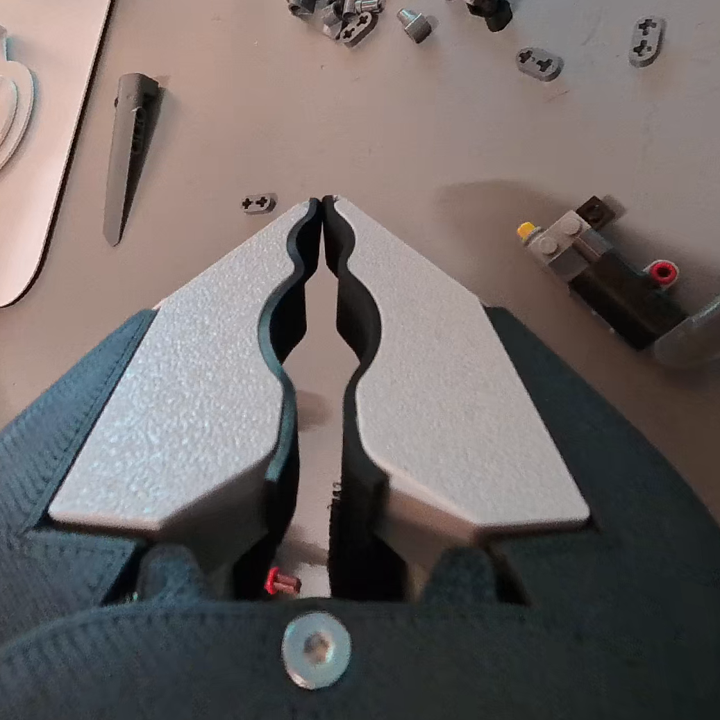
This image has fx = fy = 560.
(1) Please report the distance between the lens and the small black pin at (x=494, y=13).
[A] 0.09 m [B] 0.18 m [C] 0.04 m
Solution: B
(2) How far are the black-and-grey block assembly at (x=607, y=273) and the point at (x=714, y=432) from each other?
[A] 0.10 m [B] 0.05 m
Solution: B
(3) whether the flat grey link at (x=258, y=203) is farther from the viewer than the white plate at (x=60, y=56)
[A] No [B] Yes
Solution: A
